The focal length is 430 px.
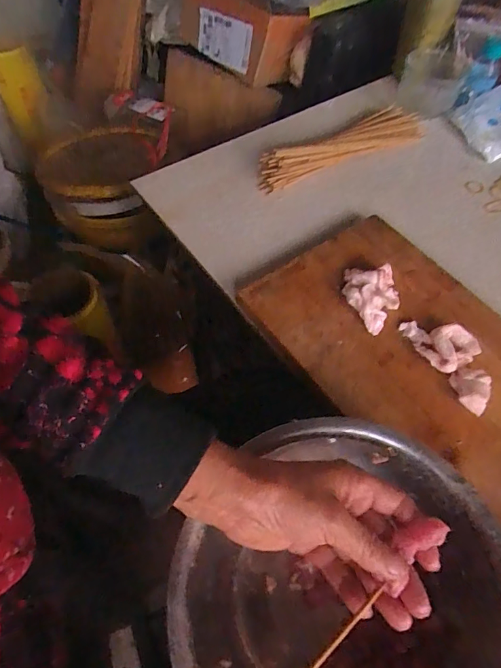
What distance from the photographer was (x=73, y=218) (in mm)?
765

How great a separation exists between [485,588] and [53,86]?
1.085m

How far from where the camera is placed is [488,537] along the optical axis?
0.967ft

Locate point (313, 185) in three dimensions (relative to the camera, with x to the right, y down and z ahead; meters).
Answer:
(0.081, -0.192, 0.556)

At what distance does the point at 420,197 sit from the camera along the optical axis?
0.566 meters

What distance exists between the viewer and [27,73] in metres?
0.872

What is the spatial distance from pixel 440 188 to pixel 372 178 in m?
0.093

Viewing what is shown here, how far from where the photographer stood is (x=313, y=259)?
479 mm

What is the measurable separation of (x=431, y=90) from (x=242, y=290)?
0.418 meters

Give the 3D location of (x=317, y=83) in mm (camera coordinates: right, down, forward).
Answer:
(104, -391, 673)

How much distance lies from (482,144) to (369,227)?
256 millimetres

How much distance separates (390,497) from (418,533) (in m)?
0.027

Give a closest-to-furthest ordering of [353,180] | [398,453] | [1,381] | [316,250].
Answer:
[1,381]
[398,453]
[316,250]
[353,180]

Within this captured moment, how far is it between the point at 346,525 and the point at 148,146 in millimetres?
768

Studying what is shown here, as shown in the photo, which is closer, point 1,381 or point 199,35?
point 1,381

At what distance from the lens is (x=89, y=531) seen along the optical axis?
0.334 metres

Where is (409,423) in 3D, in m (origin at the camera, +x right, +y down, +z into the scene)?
(0.143, 0.080, 0.387)

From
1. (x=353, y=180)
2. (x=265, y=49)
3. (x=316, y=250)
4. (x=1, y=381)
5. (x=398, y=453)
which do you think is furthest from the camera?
(x=265, y=49)

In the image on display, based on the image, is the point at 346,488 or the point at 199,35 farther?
the point at 199,35

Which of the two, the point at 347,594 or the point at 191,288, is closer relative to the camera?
the point at 347,594

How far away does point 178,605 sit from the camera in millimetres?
273

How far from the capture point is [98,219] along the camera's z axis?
2.503 feet

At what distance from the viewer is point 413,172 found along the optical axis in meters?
0.584
